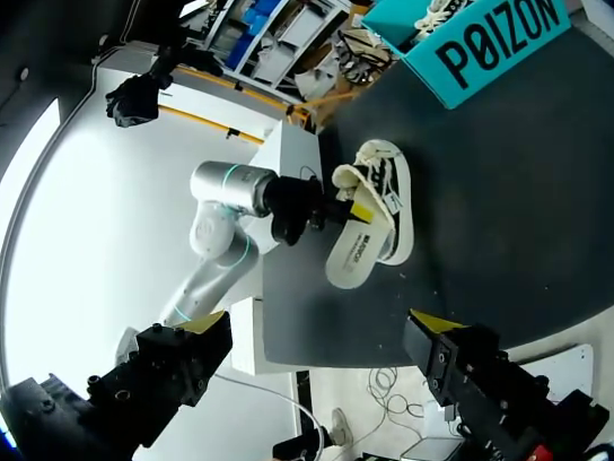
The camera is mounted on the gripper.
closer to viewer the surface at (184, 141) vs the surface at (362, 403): the surface at (362, 403)
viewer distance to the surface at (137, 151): 1.45 m
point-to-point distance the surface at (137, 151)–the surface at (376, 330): 1.97 m
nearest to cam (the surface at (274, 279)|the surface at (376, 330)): the surface at (376, 330)
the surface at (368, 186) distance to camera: 0.36 m
